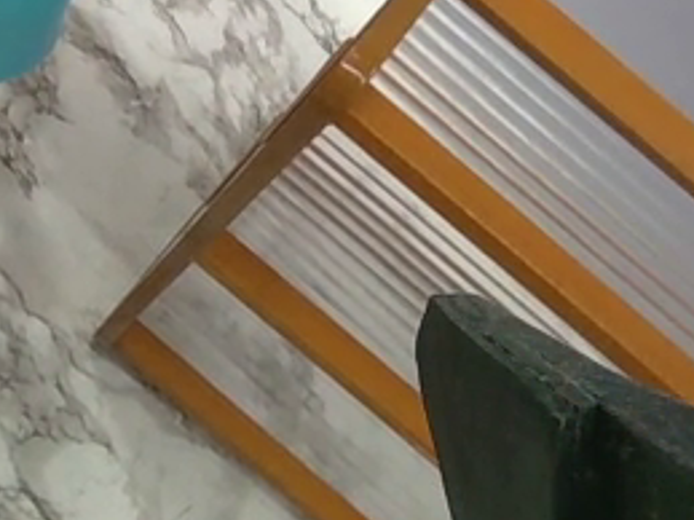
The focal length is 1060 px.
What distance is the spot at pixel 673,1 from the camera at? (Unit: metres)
Maybe 0.679 metres.
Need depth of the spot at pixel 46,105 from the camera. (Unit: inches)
The camera is 24.4 inches from the spot at pixel 46,105.
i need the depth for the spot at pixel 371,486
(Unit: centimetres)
About 63.2 centimetres from the camera.
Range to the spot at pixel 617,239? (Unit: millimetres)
It's 386 millimetres away.
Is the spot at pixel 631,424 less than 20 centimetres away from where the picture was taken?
Yep
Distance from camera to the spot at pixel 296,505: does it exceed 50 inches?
Nope
